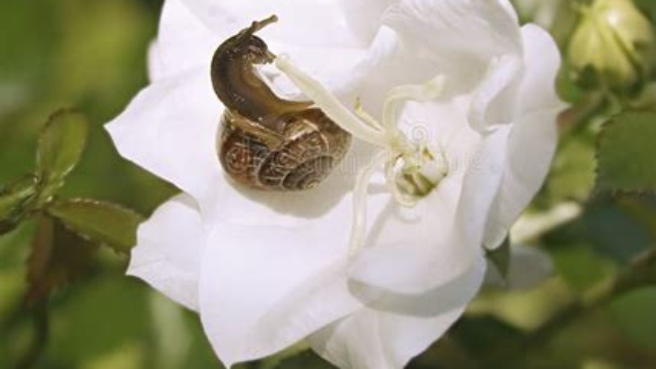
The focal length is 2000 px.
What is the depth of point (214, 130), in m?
0.29
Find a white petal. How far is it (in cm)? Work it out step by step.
Pixel: (528, 130)
Edges: (499, 244), (546, 32)
Size in pixels = sqrt((546 - 499)^2 + (244 - 32)^2) = 217 px
Actual size ≈ 3.0 cm
Distance from the camera = focal length * actual size / size in pixels = 2000 * 3.0 / 217 = 27.6 cm
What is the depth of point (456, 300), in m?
0.27
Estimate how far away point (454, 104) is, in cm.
29.5
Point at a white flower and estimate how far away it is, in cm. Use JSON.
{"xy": [346, 222], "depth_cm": 28.9}
